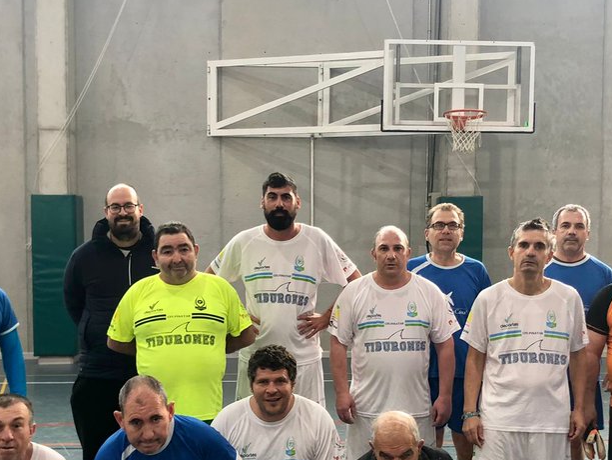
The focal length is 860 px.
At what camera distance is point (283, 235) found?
5422mm

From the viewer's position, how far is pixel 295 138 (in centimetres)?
1217

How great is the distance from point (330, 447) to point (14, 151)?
9.23 metres

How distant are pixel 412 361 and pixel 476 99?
7.22m

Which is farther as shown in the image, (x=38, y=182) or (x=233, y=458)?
(x=38, y=182)

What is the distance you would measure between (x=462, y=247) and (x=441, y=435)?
6750 mm

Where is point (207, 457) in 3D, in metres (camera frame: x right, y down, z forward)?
(-0.47, 1.08, 4.03)

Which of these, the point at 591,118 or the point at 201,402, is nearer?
the point at 201,402

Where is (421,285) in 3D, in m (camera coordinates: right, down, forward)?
(0.67, 0.33, 5.01)

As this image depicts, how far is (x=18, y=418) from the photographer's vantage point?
3.76 meters

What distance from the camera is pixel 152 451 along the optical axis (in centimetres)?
391

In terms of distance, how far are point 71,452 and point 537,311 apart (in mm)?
4758

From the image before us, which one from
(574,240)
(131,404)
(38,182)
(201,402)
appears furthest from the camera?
(38,182)

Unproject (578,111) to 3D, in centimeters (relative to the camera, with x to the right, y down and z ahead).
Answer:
(385, -166, 1237)

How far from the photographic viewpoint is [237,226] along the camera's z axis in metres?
12.2

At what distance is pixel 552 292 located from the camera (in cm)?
475

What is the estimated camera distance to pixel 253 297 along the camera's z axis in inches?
211

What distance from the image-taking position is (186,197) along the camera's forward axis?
12.2 meters

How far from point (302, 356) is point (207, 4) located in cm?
810

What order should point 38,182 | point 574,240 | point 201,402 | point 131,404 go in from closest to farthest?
point 131,404 < point 201,402 < point 574,240 < point 38,182

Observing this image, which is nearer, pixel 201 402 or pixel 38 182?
pixel 201 402

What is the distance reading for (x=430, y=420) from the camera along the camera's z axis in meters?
5.05

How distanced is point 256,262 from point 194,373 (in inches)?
39.9
